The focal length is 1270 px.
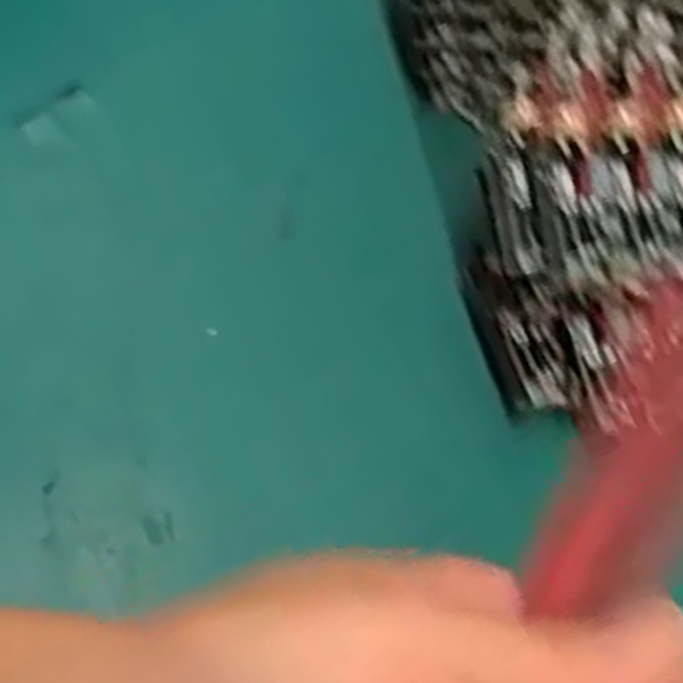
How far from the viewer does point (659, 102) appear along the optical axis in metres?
0.34

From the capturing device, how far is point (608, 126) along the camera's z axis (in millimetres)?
330

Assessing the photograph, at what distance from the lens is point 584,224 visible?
1.053ft

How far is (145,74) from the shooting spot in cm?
48.6

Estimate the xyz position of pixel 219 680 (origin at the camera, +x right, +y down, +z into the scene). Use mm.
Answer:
(-19, 52, 201)

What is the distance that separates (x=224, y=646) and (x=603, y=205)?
169 millimetres

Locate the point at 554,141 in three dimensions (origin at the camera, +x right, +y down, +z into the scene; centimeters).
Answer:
(5.4, -5.1, 32.5)

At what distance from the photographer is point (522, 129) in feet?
1.08

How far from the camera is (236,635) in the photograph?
0.20 m

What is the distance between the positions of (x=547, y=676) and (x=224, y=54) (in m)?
0.34

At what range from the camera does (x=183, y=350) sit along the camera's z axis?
0.53 meters

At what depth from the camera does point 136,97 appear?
48.8cm

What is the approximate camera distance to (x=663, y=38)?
34.5cm

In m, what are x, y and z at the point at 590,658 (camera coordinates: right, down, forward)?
(0.040, 0.051, 0.215)
